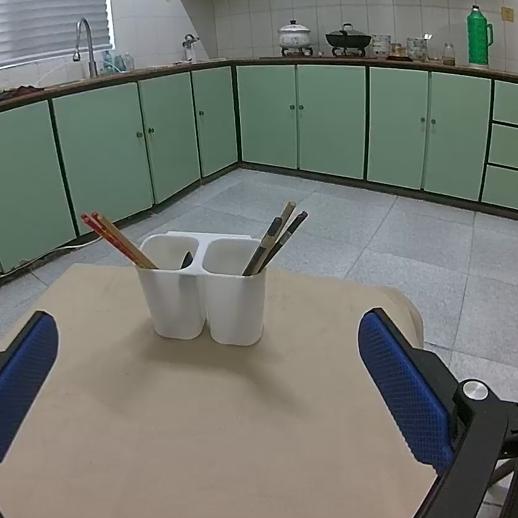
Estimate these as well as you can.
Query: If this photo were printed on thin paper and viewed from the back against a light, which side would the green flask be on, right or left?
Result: left
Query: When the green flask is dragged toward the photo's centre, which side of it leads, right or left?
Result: left
